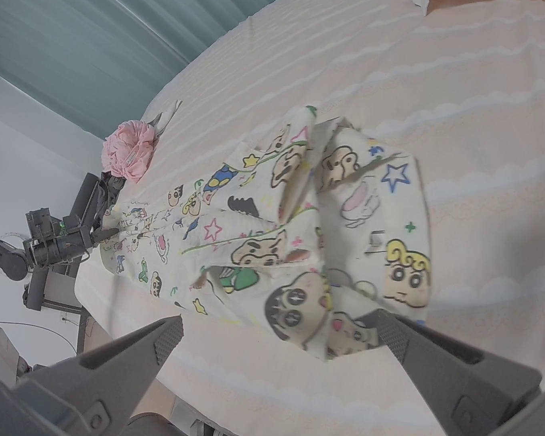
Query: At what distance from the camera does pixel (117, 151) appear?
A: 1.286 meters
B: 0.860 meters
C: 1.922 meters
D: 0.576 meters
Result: D
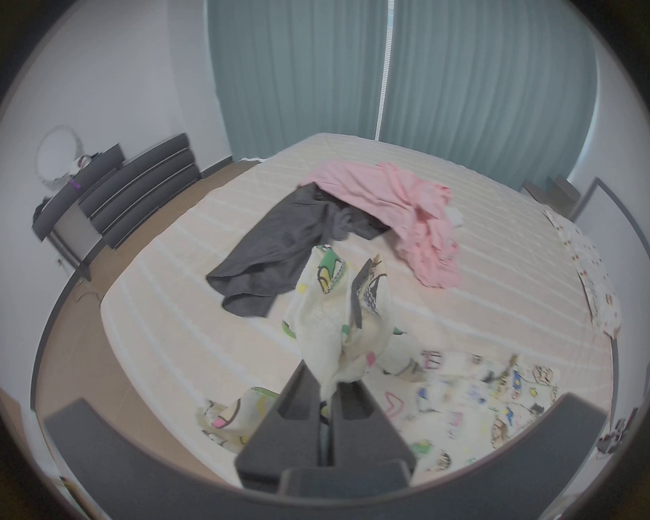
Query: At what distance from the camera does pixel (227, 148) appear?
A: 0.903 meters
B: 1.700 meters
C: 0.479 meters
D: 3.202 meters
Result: B
